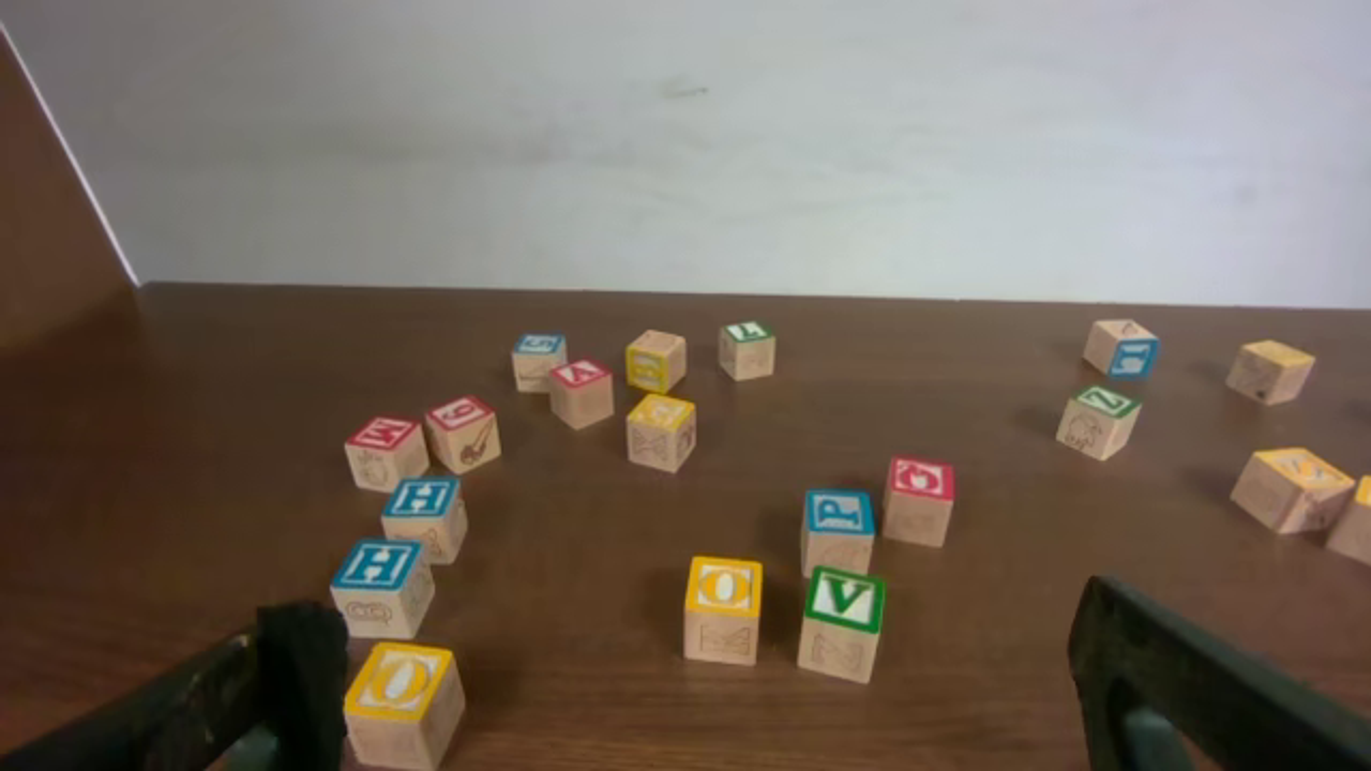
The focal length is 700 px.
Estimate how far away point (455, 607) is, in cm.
31.7
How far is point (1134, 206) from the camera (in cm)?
56.6
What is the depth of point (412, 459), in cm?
39.1
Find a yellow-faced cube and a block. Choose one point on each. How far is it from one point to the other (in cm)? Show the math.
Yellow-faced cube: pixel (658, 350), depth ≈ 46.9 cm
Block: pixel (725, 579), depth ≈ 29.2 cm
Gap in the image plane ≈ 11.1 cm
Depth gap = 46.9 − 29.2 = 17.7 cm
Straight-line distance = √(gap in the image plane² + depth gap²) = √(11.1² + 17.7²) = 20.9 cm
